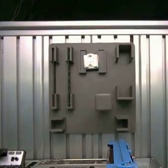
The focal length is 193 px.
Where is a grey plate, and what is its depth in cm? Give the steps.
Pixel: (91, 86)
Edge pixels: (91, 42), (93, 133)
Span in the image = sqrt((93 - 91)^2 + (133 - 42)^2) = 91 px
Physical span: about 21.6 cm
Depth = focal length * physical span / span in the image = 193 * 21.6 / 91 = 45.8 cm
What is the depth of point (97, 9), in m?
1.274
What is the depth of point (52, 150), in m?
0.466
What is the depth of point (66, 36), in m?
0.467
